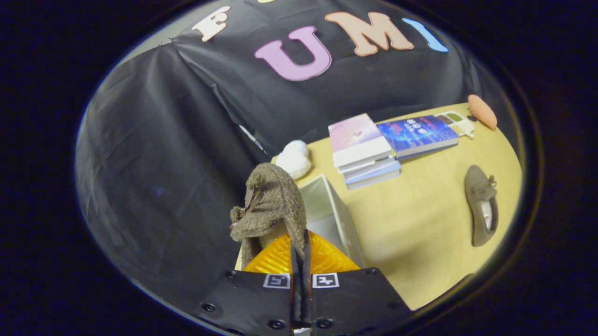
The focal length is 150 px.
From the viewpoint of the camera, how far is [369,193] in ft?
1.290

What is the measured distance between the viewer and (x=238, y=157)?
76.5 cm

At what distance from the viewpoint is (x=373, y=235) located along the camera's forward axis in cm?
30.6

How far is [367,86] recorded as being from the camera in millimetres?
581

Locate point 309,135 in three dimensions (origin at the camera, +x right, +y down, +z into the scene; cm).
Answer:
(3.7, -25.6, 86.5)

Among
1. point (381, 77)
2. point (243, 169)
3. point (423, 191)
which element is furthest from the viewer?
point (243, 169)

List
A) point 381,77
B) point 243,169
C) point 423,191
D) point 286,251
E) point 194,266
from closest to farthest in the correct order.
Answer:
1. point 286,251
2. point 423,191
3. point 194,266
4. point 381,77
5. point 243,169

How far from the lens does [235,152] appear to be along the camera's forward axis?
75.2 cm

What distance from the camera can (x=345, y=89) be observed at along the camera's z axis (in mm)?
623

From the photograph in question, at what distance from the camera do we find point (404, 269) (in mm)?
206

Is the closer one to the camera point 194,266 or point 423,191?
point 423,191

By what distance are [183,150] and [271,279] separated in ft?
2.086

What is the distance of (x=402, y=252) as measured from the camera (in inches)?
9.41

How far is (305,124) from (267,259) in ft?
2.684

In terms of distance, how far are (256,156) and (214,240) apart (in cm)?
60.7

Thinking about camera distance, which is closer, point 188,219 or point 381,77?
point 188,219

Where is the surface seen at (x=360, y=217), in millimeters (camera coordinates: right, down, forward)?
(148, 127, 357)

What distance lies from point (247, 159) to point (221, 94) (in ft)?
1.515

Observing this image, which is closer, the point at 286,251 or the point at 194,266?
the point at 286,251

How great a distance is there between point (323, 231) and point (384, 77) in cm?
80.0

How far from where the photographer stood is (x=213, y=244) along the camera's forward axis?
0.454 m

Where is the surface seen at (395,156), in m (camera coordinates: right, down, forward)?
(0.252, -0.056, 0.362)

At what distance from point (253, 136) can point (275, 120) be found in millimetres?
185
